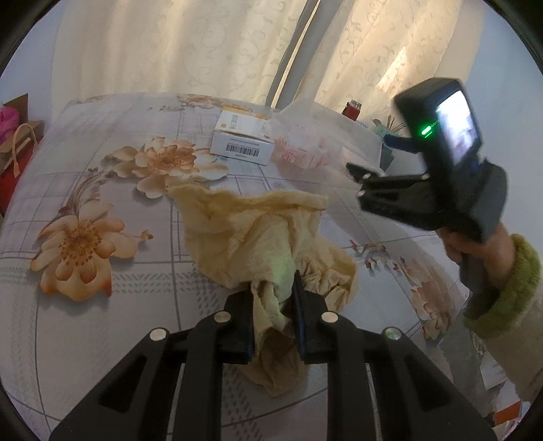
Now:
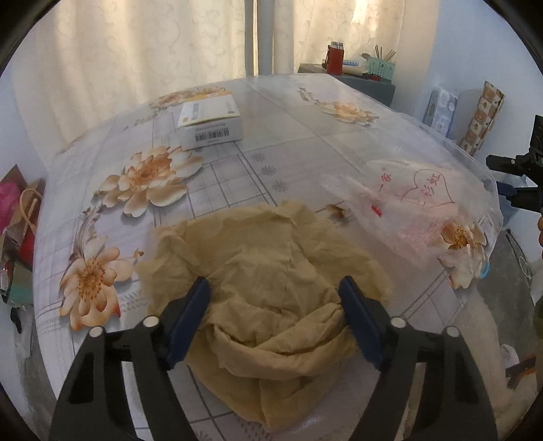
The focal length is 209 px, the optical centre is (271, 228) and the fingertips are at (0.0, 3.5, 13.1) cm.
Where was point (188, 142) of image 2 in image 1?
[218, 147]
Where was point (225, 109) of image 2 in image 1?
[261, 131]
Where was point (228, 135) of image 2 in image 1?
[256, 157]
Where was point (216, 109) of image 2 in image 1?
[253, 128]
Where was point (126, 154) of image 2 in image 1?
[147, 133]
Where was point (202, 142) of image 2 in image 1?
[230, 153]
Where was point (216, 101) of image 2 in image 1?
[254, 120]
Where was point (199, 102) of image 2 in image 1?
[238, 115]
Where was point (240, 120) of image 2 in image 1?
[272, 147]
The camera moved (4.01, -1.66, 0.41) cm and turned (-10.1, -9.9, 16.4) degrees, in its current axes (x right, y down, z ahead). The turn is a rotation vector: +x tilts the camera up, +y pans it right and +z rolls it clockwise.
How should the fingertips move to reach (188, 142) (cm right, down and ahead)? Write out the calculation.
Match in image 1: (218, 147)
Lens distortion: too large to triangulate
Depth by eye ≈ 20.5 cm
Right of the camera ≈ -9.3 cm
Down from the camera ≈ -9.5 cm
Offset = (right, down, depth) - fingertips = (-9.3, -9.5, 20.5) - (0.0, 3.5, 13.1) = (-9.3, -13.0, 7.4) cm
Between the fingers? no
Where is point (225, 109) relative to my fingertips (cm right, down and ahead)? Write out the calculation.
Match in image 1: (261, 131)
Lens distortion: too large to triangulate
Depth by eye ≈ 21.0 cm
Right of the camera ≈ -5.4 cm
Down from the camera ≈ -13.8 cm
Offset = (right, down, depth) - fingertips = (-5.4, -13.8, 21.0) - (0.0, 3.5, 13.1) = (-5.4, -17.3, 7.9) cm
Between the fingers? no
